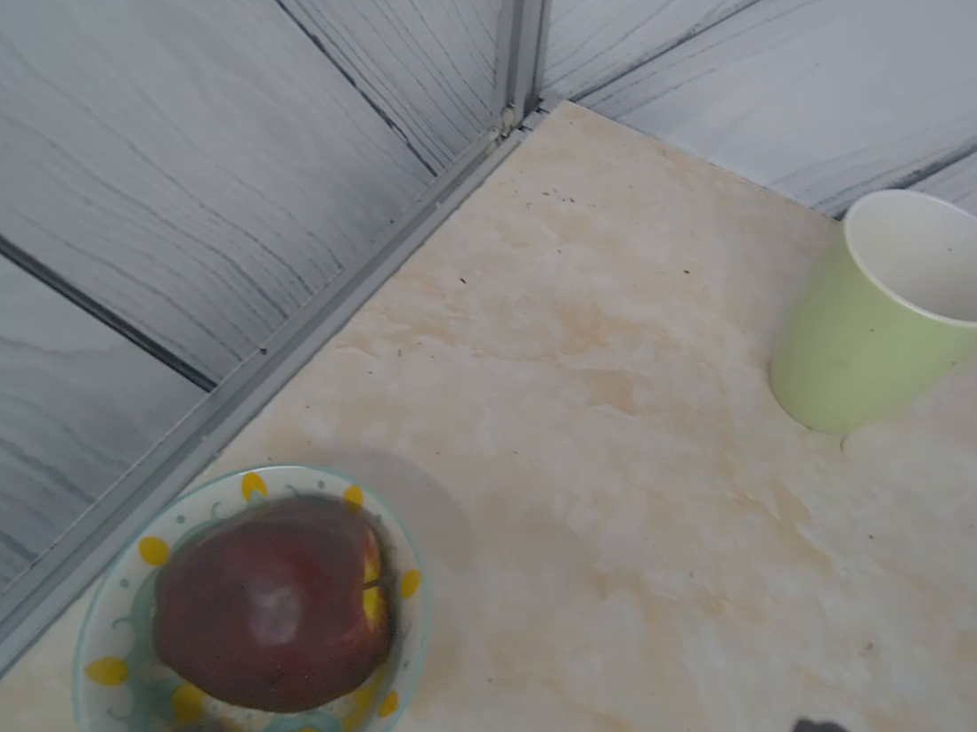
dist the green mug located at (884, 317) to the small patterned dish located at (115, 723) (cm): 32.3
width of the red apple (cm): 7.7
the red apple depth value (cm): 19.4
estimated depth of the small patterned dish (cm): 19.7
